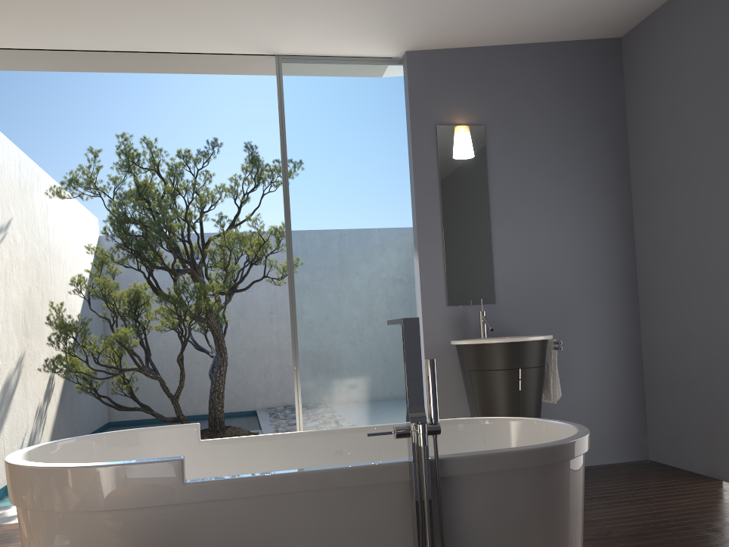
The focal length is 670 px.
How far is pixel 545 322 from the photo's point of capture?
4.79 meters

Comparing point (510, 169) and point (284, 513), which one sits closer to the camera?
point (284, 513)

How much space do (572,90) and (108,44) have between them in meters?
3.22

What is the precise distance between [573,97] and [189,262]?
4082 mm

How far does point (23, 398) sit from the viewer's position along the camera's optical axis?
597 cm

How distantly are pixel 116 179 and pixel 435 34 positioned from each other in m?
3.58

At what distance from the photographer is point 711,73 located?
4.18 meters

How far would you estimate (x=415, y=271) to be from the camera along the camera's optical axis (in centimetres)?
475

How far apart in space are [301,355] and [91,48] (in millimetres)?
2408

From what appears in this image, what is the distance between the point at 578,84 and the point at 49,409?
19.0 ft

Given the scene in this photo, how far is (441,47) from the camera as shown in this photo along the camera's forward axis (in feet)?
15.8

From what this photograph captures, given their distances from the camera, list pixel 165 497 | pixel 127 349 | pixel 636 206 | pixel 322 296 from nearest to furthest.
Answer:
pixel 165 497, pixel 322 296, pixel 636 206, pixel 127 349

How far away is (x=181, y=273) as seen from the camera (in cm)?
674

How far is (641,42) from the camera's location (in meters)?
4.88

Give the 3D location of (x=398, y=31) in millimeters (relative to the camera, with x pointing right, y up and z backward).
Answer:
(219, 1562, -4468)

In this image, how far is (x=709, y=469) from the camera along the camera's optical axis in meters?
4.21

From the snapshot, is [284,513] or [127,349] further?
[127,349]

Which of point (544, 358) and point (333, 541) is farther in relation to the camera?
point (544, 358)

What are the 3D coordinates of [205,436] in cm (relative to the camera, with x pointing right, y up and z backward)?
(-170, -174, -705)

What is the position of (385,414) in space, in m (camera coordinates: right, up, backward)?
(0.15, -0.98, -4.62)

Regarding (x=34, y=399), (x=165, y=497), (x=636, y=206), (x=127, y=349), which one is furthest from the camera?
(x=127, y=349)

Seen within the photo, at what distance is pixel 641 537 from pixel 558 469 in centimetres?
125

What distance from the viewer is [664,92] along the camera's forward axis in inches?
182
